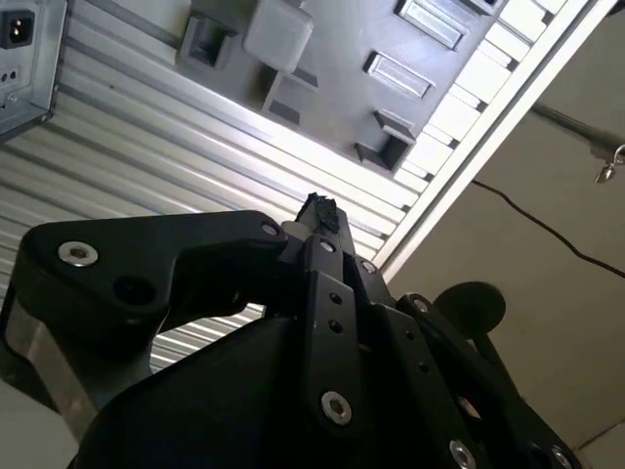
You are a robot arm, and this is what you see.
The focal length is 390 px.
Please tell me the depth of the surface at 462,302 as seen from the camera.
60.7 in.

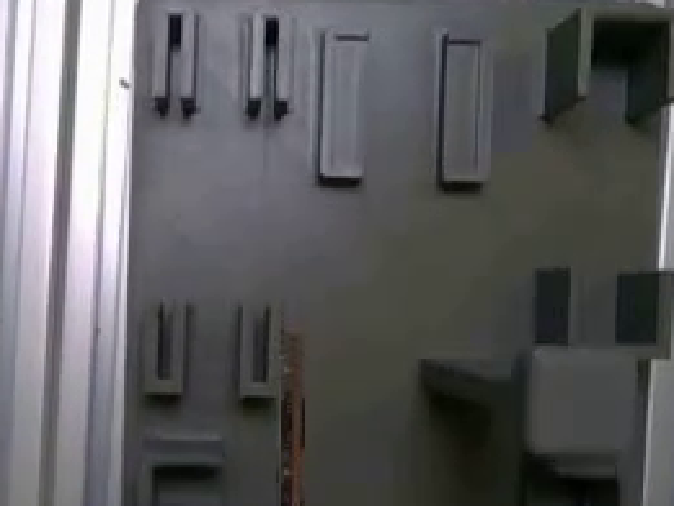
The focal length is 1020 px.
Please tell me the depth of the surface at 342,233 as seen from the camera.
16.0 in.

